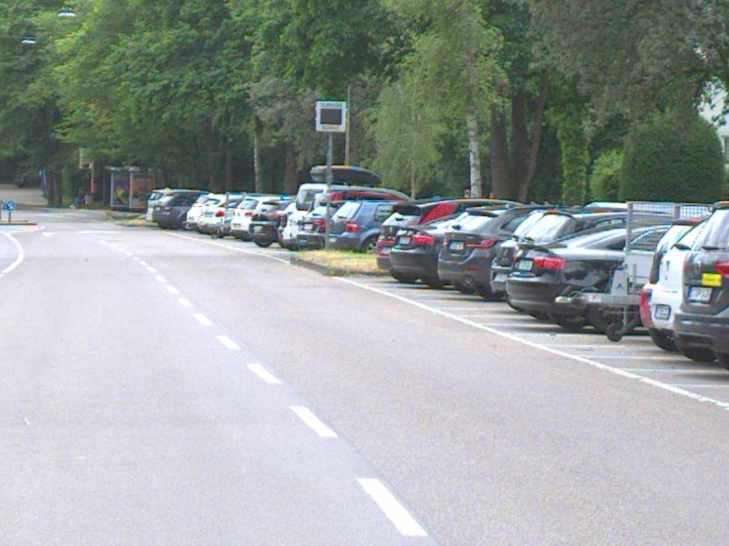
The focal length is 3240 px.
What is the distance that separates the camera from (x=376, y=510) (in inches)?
623

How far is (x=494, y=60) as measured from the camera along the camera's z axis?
66.0m

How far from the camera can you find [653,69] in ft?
171

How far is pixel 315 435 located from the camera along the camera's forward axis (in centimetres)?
2060

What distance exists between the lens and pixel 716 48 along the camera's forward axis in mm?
47446

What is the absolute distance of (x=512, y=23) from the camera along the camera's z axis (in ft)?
214

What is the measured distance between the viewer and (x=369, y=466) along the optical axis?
18293 mm

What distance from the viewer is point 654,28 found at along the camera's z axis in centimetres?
5205
